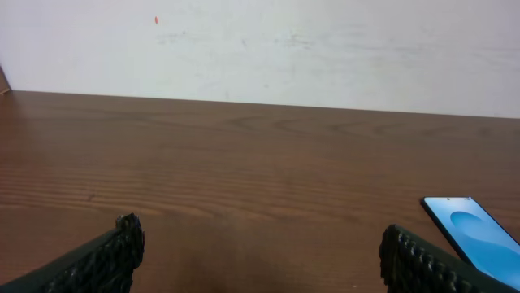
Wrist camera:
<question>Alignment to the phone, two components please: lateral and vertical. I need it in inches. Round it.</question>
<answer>Right by 10 inches and down by 6 inches</answer>
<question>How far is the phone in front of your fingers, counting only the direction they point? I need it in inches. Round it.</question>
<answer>~6 inches</answer>
